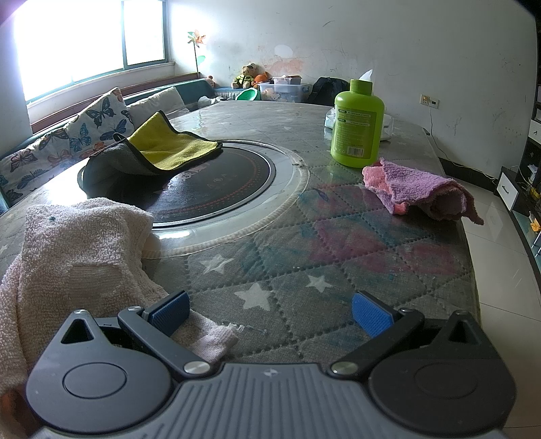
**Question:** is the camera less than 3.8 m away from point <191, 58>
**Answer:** yes

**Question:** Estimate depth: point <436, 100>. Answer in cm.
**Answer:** I'd say 169.6 cm.

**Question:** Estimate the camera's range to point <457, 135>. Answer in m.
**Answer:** 1.765 m.

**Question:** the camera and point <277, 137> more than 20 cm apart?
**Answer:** yes

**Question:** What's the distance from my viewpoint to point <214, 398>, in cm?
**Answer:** That's 4.5 cm.

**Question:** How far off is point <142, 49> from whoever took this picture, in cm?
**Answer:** Its depth is about 221.4 cm.

